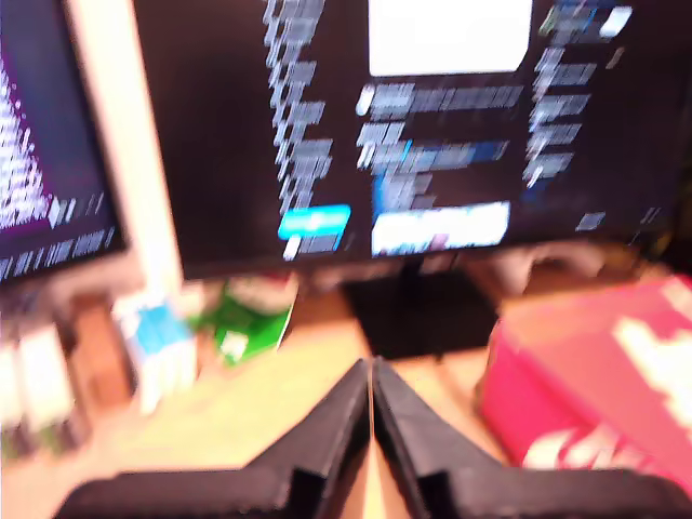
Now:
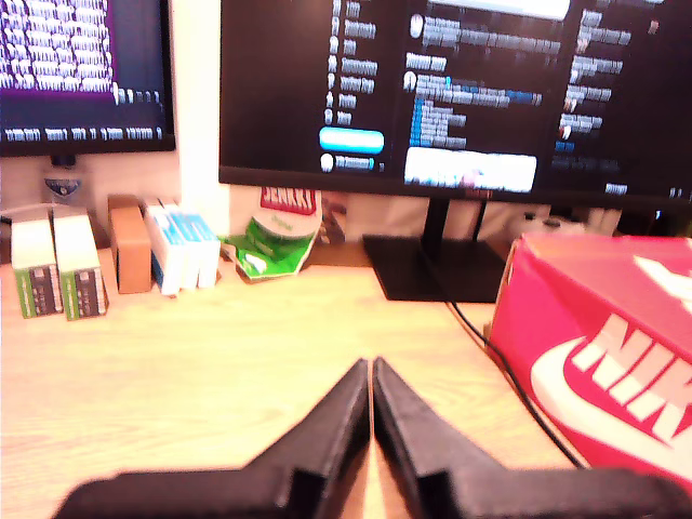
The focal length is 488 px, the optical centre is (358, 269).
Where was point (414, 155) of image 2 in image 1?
[382, 222]
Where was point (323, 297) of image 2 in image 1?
[308, 376]
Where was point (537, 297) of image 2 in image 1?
[521, 384]
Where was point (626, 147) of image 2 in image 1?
[597, 180]
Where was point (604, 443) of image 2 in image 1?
out of view
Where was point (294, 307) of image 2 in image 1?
[279, 396]
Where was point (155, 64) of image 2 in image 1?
[95, 168]
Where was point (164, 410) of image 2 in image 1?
out of view
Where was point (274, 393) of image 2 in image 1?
out of view
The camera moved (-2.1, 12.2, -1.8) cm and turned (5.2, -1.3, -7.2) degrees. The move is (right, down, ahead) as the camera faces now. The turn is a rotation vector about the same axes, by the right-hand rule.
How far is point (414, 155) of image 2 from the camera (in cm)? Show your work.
Same point in image 1: (382, 222)
Lens distortion: small
With the camera's turn undone = (382, 222) rotated by (-5.2, 1.3, 7.2) degrees = (396, 270)
Disparity in y = 270 - 155 = 115 px
Pixels from centre = 270 - 269 = 1 px
Depth = (focal length · move down - pixels from centre · move ahead) / disparity = (488 · 12.2 - 1 · (-1.8)) / 115 = (5953.6 - (-1.8)) / 115 = 5955.4 / 115 = 51.8 cm
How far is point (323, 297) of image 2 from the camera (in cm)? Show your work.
Same point in image 1: (308, 376)
Lens distortion: small
With the camera's turn undone = (308, 376) rotated by (-5.2, 1.3, 7.2) degrees = (302, 416)
Disparity in y = 416 - 297 = 119 px
Pixels from centre = 416 - 269 = 147 px
Depth = (focal length · move down - pixels from centre · move ahead) / disparity = (488 · 12.2 - 147 · (-1.8)) / 119 = (5953.6 - (-264.6)) / 119 = 6218.2 / 119 = 52.3 cm
